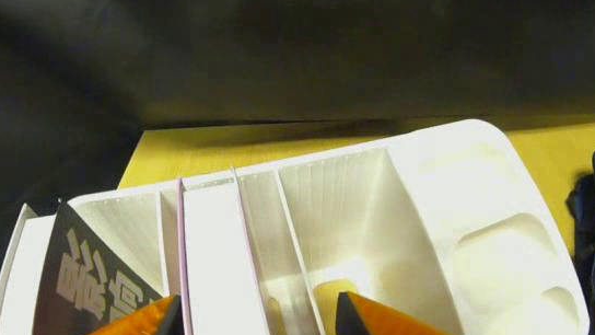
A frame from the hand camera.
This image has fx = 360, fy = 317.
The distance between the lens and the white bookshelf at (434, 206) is 216 mm.
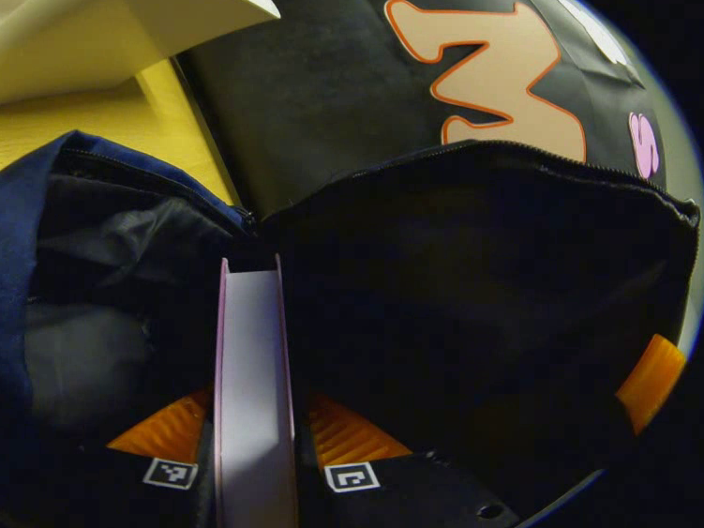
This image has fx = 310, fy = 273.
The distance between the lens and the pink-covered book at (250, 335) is 127 mm.
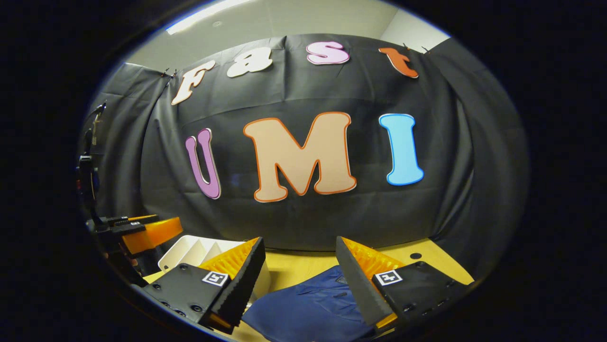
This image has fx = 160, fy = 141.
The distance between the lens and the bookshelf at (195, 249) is 356 mm.
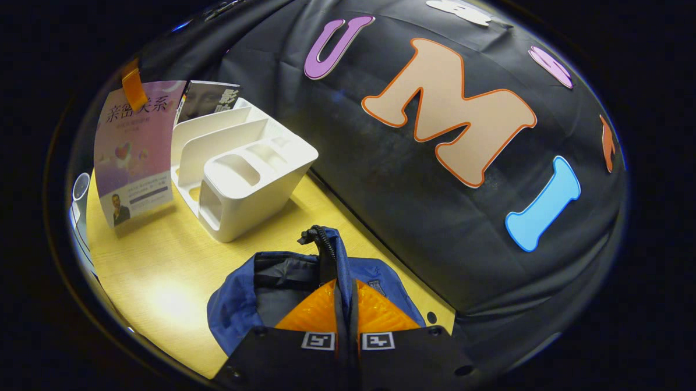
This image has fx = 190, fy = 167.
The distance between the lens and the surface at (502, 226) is 361 mm.
